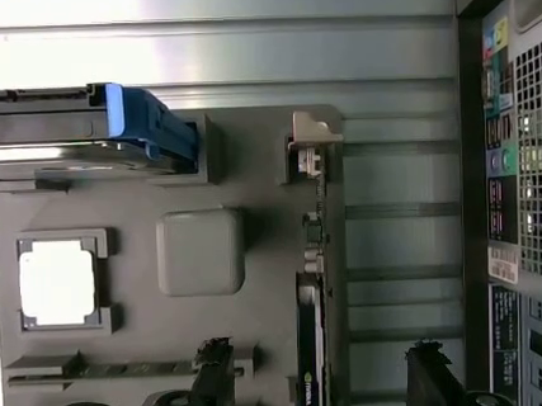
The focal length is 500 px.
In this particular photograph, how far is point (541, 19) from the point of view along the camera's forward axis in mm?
229

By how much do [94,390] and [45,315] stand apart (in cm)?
5.7

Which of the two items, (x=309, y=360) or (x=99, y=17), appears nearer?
(x=309, y=360)

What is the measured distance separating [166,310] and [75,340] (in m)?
0.060

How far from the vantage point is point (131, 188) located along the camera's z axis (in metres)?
0.312

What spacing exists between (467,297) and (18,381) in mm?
268

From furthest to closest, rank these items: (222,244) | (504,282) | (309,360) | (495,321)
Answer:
(495,321), (504,282), (309,360), (222,244)

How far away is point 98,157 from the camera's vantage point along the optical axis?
175mm

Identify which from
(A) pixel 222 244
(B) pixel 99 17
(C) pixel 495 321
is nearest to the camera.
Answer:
(A) pixel 222 244

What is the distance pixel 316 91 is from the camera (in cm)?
31.4

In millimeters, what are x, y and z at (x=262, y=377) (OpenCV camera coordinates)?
(-5, 110, 313)

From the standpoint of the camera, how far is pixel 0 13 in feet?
1.057

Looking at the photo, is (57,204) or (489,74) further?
(57,204)

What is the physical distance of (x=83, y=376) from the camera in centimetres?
29.4

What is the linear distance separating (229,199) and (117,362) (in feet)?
0.404

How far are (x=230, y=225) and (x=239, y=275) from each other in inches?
0.71

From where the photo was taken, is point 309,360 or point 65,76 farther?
point 65,76

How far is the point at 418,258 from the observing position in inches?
12.34

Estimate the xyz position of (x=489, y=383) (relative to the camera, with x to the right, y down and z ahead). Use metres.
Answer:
(0.134, 0.111, 0.297)

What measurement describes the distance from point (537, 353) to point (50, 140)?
273 mm

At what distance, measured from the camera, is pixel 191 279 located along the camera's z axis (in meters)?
0.171

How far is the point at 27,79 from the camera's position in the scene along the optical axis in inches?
12.66

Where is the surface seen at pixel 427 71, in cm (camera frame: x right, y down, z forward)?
(9.8, -8.3, 31.1)
